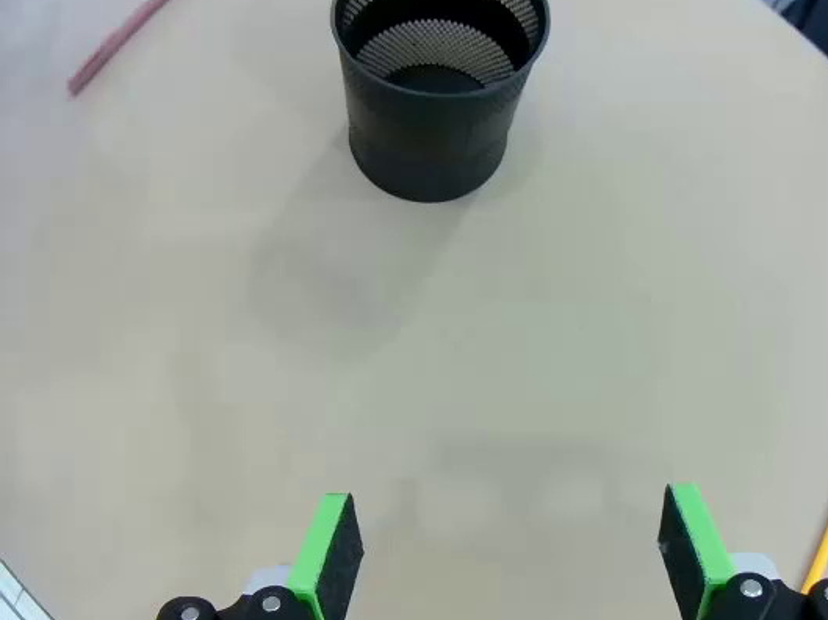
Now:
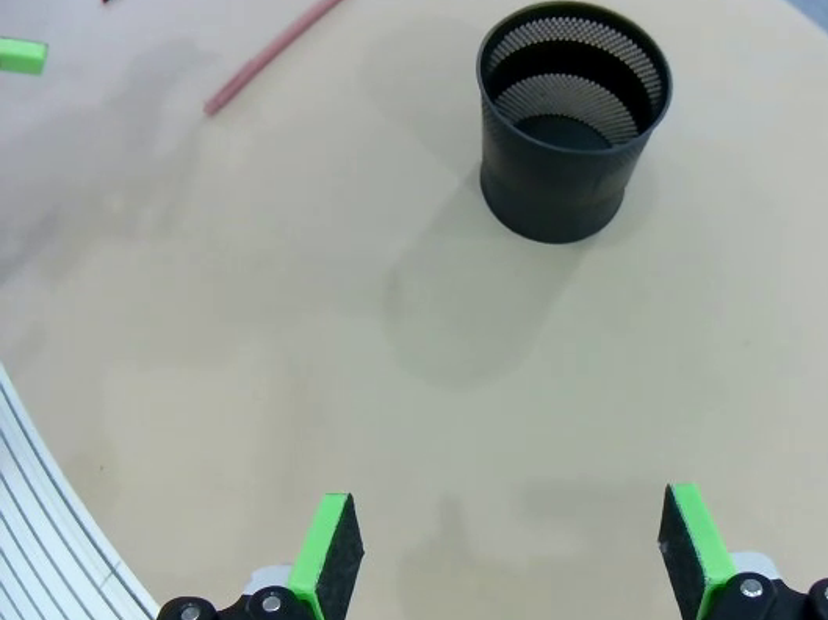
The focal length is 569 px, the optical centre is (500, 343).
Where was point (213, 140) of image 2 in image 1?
[78, 120]
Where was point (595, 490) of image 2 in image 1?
[492, 467]
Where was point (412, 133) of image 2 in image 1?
[279, 95]
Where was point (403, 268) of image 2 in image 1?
[271, 240]
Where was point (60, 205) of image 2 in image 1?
out of view
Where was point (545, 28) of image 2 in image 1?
out of view
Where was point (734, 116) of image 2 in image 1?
[628, 59]
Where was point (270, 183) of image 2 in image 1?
[133, 161]
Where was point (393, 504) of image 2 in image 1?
[279, 497]
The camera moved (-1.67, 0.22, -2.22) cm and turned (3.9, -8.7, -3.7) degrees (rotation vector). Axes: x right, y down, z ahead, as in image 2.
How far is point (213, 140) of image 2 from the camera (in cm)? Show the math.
Same point in image 1: (78, 120)
Lens distortion: too large to triangulate
Depth by eye: about 31.9 cm
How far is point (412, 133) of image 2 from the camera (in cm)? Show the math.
Same point in image 1: (279, 95)
Lens distortion: too large to triangulate
Depth by eye: about 31.9 cm
